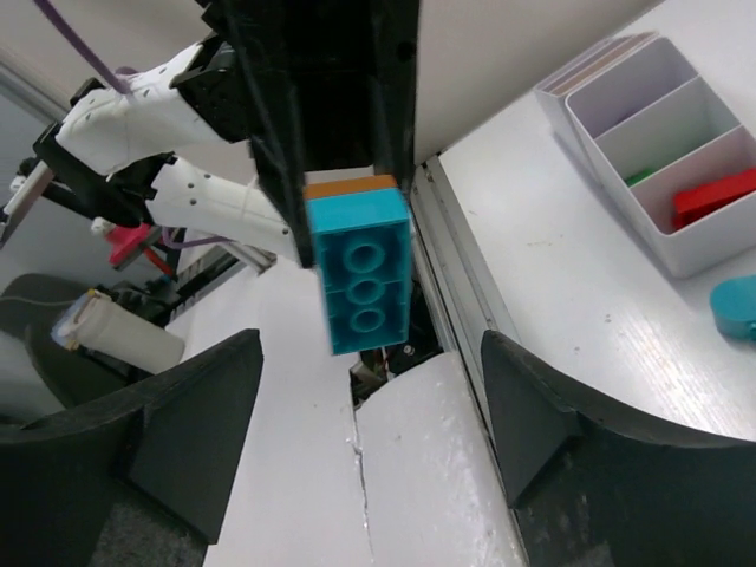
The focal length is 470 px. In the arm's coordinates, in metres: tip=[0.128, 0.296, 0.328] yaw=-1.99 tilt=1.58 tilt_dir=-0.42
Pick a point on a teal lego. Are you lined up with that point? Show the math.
Teal lego: pixel (360, 229)
Where the gripper would land if lowered vertically: (620, 531)
Error right in the picture ≈ 0.010 m (measured in the arm's xy plane; from this camera angle, the point appears left of the landing spot)
Error up in the picture ≈ 0.027 m
Picture right, in the arm's axes = (cos(yaw), sin(yaw)) = (cos(-1.99), sin(-1.99)) = (-0.407, -0.913)
Picture up, in the arm's axes = (-sin(yaw), cos(yaw)) = (0.913, -0.407)
Move = error right × picture right + error up × picture up = 0.010 × (-0.407, -0.913) + 0.027 × (0.913, -0.407) = (0.021, -0.020) m
Target = tip + move = (0.128, 0.296) + (0.021, -0.020) = (0.149, 0.276) m
Distance to move = √(0.021² + (-0.020)²) = 0.029 m
Lined up (within 0.02 m)? 0.029 ≥ 0.02, so no
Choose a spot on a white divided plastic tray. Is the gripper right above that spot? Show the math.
White divided plastic tray: pixel (646, 115)
Where the gripper would land if lowered vertically: (620, 531)
Error right in the picture ≈ 0.138 m
Error up in the picture ≈ 0.280 m
Picture right, in the arm's axes = (cos(yaw), sin(yaw)) = (cos(-1.99), sin(-1.99)) = (-0.407, -0.913)
Picture up, in the arm's axes = (-sin(yaw), cos(yaw)) = (0.913, -0.407)
Move = error right × picture right + error up × picture up = 0.138 × (-0.407, -0.913) + 0.280 × (0.913, -0.407) = (0.199, -0.240) m
Target = tip + move = (0.128, 0.296) + (0.199, -0.240) = (0.327, 0.056) m
Distance to move = √(0.199² + (-0.240)²) = 0.312 m
Lined up (within 0.02 m)? 0.312 ≥ 0.02, so no
